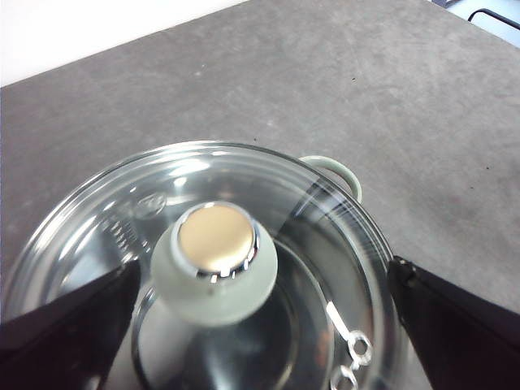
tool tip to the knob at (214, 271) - 0.06 meters
